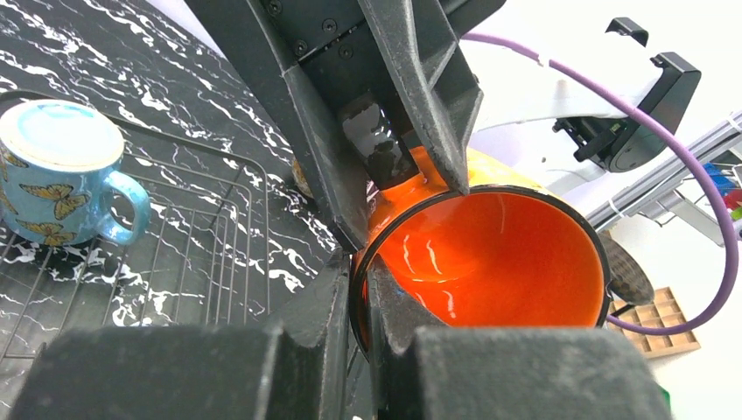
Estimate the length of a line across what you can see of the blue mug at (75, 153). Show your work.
True size ≈ 13.3 cm
Edges: (75, 103), (75, 243)
Size in the image = 243 − 103 = 140 px
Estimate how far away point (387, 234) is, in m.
0.117
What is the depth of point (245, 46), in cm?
13.5
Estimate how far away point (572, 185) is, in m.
0.430
